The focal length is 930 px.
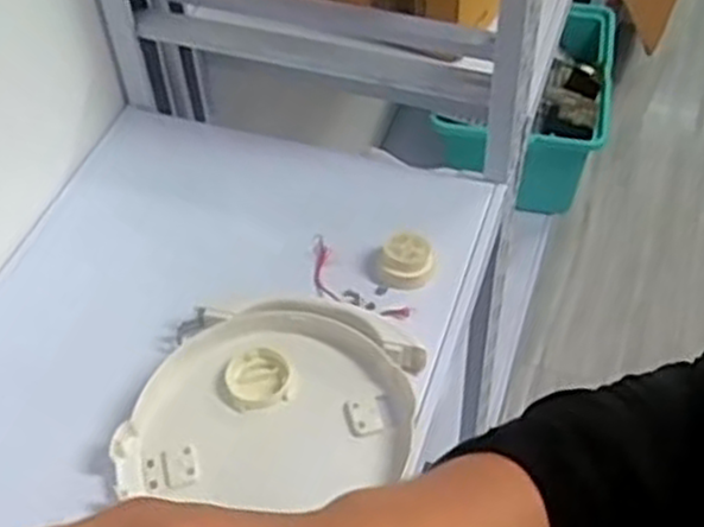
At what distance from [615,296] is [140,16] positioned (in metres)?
1.44

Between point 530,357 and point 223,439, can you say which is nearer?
point 223,439

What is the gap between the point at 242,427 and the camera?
2.360 feet

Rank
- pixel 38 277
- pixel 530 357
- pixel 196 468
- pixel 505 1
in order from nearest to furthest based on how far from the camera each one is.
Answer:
pixel 196 468, pixel 505 1, pixel 38 277, pixel 530 357

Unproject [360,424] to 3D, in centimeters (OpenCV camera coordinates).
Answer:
(0.7, 12.3, 71.0)

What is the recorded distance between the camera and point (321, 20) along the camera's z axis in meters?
0.92

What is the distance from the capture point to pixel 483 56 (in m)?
0.87

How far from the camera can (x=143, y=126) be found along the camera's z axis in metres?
0.96

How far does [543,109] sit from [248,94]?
931mm

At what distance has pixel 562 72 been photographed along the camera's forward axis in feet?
6.24

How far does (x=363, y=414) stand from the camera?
71.2 centimetres

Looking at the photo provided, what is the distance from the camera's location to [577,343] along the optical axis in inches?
80.14

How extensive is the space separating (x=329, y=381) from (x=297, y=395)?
2.9 cm

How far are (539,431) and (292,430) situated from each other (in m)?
0.36

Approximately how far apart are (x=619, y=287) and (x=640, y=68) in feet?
2.51

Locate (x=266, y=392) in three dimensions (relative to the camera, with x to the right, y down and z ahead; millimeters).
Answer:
(-67, 101, 733)

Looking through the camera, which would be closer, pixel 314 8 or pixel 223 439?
pixel 223 439

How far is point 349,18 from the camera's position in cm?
90.9

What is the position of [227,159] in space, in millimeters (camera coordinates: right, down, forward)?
(-131, -110, 988)

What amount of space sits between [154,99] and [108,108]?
0.245ft

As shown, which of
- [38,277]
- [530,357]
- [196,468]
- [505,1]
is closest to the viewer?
[196,468]

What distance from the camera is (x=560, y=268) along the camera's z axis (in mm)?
2000

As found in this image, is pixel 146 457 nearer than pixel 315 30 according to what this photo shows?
Yes
